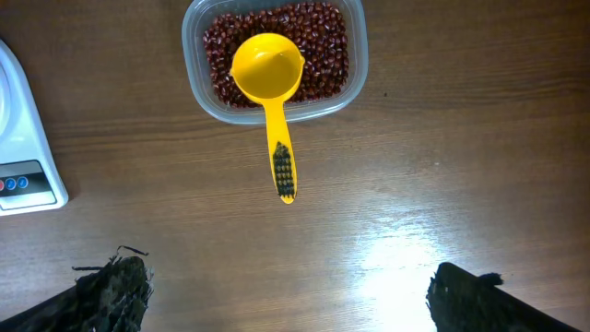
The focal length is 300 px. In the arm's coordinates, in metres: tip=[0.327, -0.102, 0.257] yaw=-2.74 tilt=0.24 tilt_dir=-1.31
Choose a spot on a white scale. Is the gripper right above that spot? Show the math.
White scale: pixel (31, 184)
Going straight down, the gripper lands at: (286, 169)
Error right in the picture ≈ -0.293 m
Error up in the picture ≈ -0.036 m
Picture right, in the arm's axes = (cos(yaw), sin(yaw)) = (cos(-2.74), sin(-2.74)) = (-0.920, -0.391)
Picture up, in the arm's axes = (-sin(yaw), cos(yaw)) = (0.391, -0.920)
Move = error right × picture right + error up × picture up = -0.293 × (-0.920, -0.391) + (-0.036) × (0.391, -0.920) = (0.255, 0.148) m
Target = tip + move = (0.327, -0.102) + (0.255, 0.148) = (0.582, 0.046) m
Distance to move = √(0.255² + 0.148²) = 0.295 m
Lined up (within 0.02 m)? 0.295 ≥ 0.02, so no
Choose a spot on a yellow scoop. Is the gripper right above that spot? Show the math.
Yellow scoop: pixel (267, 65)
Going straight down, the gripper lands at: (286, 169)
Error right in the picture ≈ -0.018 m
Error up in the picture ≈ 0.090 m
Picture right, in the arm's axes = (cos(yaw), sin(yaw)) = (cos(-2.74), sin(-2.74)) = (-0.920, -0.391)
Picture up, in the arm's axes = (-sin(yaw), cos(yaw)) = (0.391, -0.920)
Move = error right × picture right + error up × picture up = -0.018 × (-0.920, -0.391) + 0.090 × (0.391, -0.920) = (0.052, -0.076) m
Target = tip + move = (0.327, -0.102) + (0.052, -0.076) = (0.379, -0.178) m
Distance to move = √(0.052² + (-0.076)²) = 0.092 m
Lined up (within 0.02 m)? 0.092 ≥ 0.02, so no
